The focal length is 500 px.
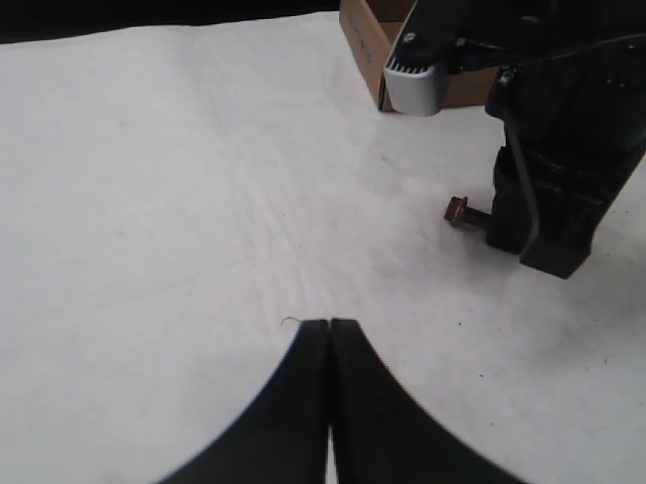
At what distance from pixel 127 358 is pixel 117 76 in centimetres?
26.1

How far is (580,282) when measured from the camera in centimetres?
29.1

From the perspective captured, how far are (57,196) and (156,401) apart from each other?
6.31 inches

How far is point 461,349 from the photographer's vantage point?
258mm

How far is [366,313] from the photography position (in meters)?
0.270

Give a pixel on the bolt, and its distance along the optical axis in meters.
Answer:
[456, 210], 0.316 meters

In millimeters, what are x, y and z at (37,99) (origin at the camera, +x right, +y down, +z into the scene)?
(-219, -93, 386)

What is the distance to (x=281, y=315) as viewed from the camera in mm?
267

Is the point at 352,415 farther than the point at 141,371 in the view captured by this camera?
No

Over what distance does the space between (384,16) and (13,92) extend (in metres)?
0.334

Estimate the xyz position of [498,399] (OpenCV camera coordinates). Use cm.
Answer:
(8.4, 8.6, 24.1)

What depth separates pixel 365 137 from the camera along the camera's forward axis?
37.5 centimetres

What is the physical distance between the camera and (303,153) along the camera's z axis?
0.359m

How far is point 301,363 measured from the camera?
93 mm

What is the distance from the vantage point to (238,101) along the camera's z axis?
39.9 cm

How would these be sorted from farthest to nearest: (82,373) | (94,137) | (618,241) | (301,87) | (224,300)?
(301,87) > (94,137) > (618,241) > (224,300) > (82,373)

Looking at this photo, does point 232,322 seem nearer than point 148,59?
Yes

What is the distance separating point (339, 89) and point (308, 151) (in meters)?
0.087
